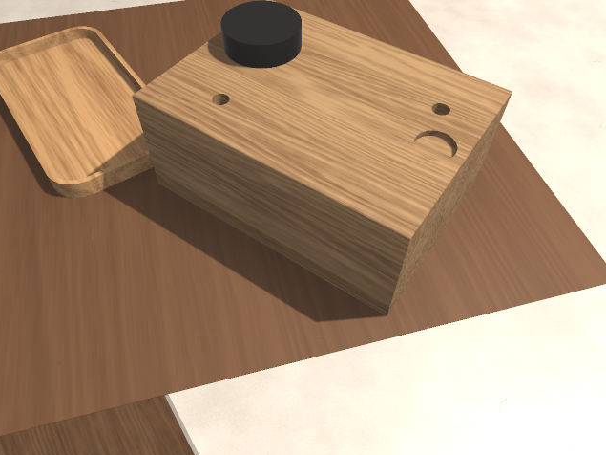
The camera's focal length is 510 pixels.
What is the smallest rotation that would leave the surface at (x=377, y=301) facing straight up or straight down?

Around 90°.

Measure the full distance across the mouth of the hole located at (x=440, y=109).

Around 1 cm.

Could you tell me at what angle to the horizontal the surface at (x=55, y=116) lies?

Around 0°.

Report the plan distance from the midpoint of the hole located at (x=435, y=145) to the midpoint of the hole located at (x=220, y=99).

Around 13 cm.

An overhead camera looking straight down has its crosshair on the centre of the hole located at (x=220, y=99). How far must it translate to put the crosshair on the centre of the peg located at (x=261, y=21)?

Around 6 cm.

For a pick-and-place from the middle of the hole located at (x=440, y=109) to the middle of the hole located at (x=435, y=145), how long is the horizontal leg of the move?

Around 3 cm.

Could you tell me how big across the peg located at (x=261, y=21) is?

Around 5 cm.

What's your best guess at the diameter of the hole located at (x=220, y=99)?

Around 1 cm.

